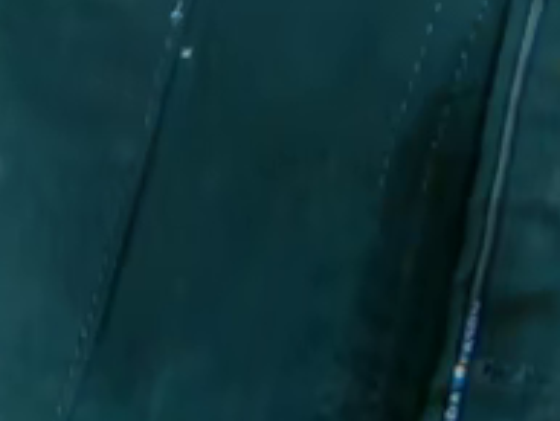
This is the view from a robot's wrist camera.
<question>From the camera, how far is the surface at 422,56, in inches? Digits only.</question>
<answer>7.0</answer>
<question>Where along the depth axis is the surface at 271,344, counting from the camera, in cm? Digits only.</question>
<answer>18.4</answer>
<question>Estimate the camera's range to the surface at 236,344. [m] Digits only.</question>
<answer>0.182</answer>
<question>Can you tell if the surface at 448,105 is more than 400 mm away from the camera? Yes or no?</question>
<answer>No.</answer>
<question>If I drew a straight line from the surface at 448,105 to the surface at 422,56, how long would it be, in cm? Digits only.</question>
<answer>1.2</answer>
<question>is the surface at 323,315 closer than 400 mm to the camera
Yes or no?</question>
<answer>Yes.</answer>
